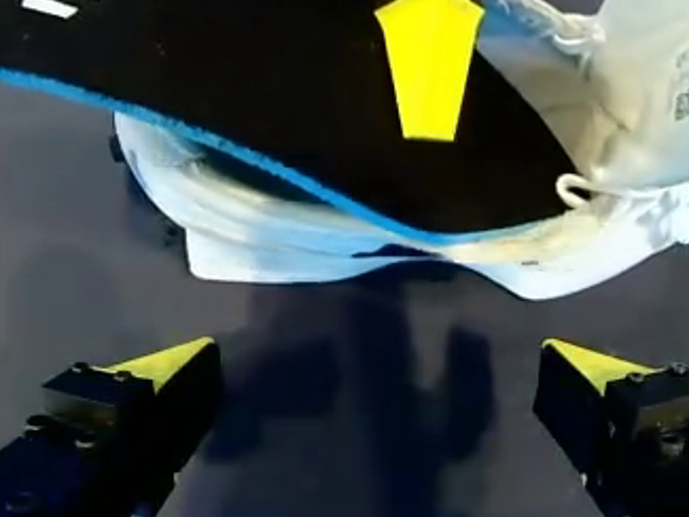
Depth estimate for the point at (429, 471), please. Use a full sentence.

Relative to the camera, the point at (429, 471) sits at a depth of 18.9 centimetres.

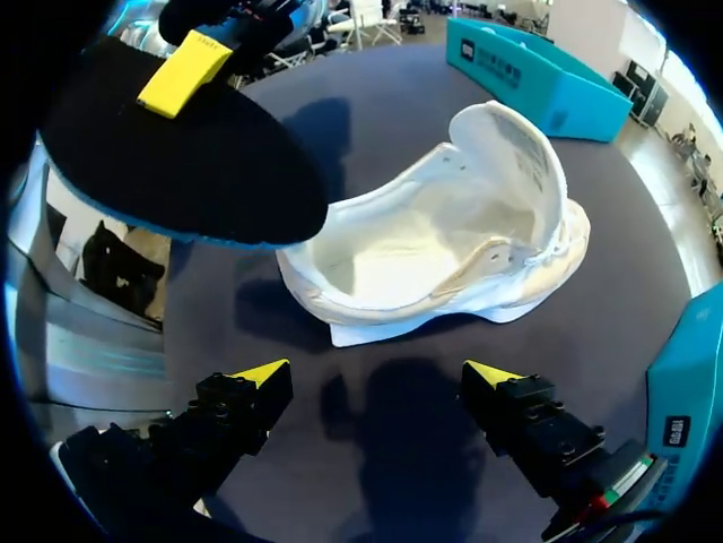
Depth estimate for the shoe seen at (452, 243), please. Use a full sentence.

Relative to the camera, the shoe seen at (452, 243) sits at a depth of 19.5 centimetres.

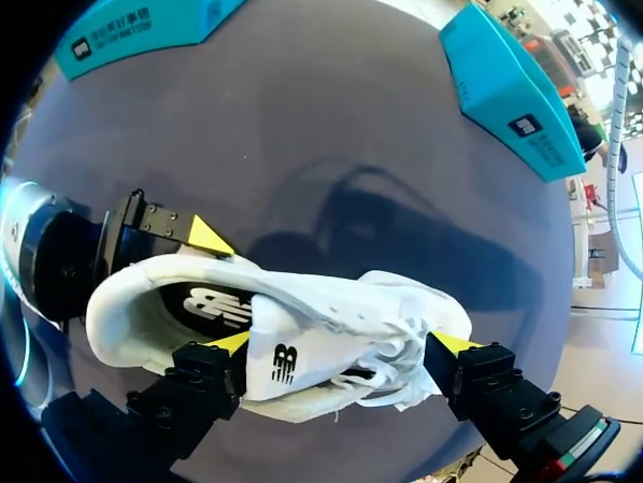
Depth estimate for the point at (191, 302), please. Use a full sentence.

Relative to the camera, the point at (191, 302) sits at a depth of 13.5 centimetres.

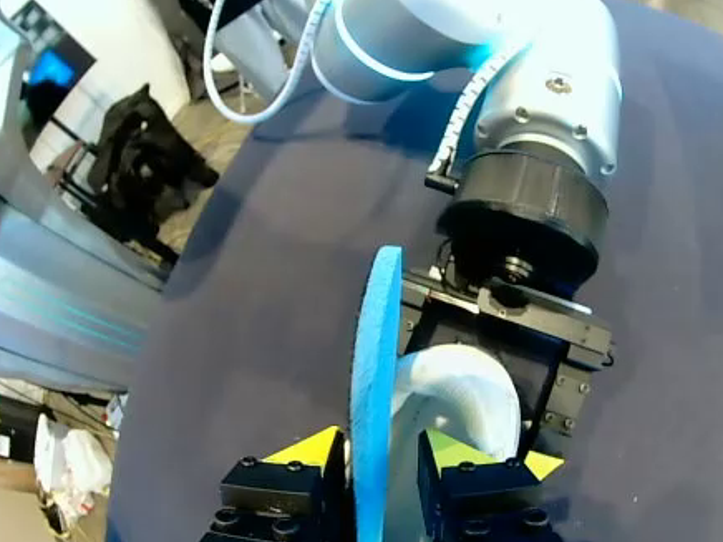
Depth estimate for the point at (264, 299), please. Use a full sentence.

Relative to the camera, the point at (264, 299) sits at a depth of 29.1 centimetres.

